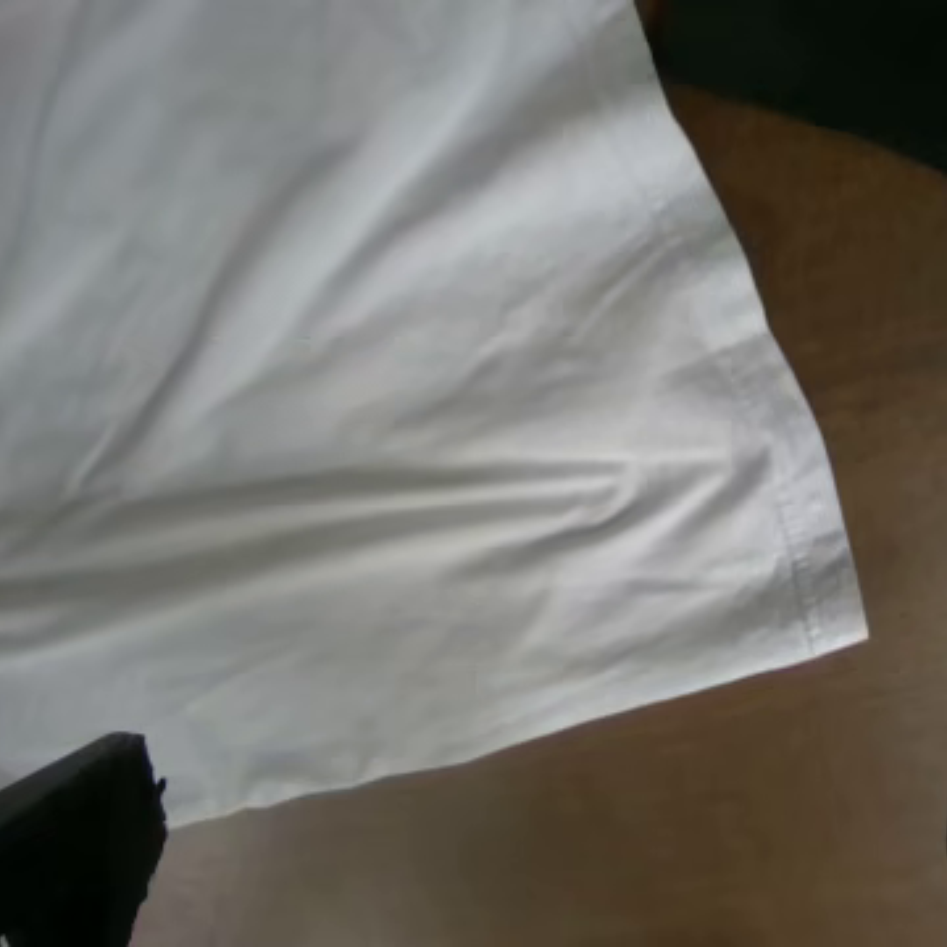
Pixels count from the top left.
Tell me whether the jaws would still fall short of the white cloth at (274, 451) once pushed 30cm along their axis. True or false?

False.

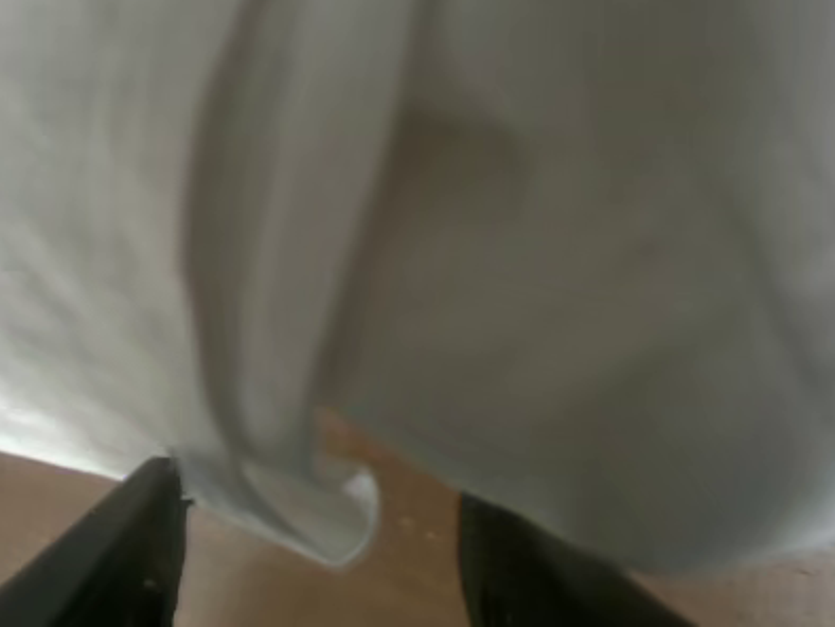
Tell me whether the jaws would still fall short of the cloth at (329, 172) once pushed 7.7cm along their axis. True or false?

False.

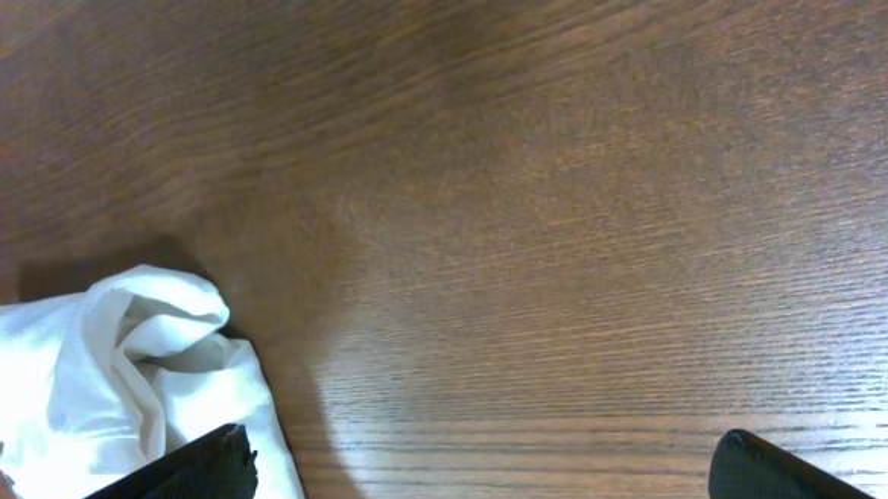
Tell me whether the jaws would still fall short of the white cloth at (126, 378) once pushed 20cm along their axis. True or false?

False.

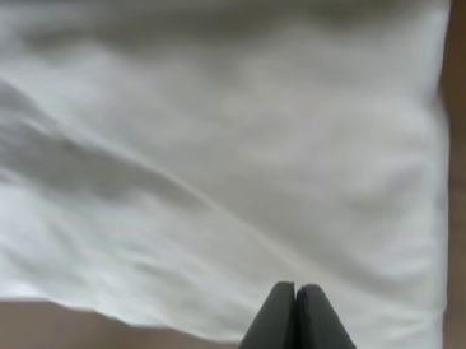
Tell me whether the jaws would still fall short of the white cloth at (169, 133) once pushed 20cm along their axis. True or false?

False.

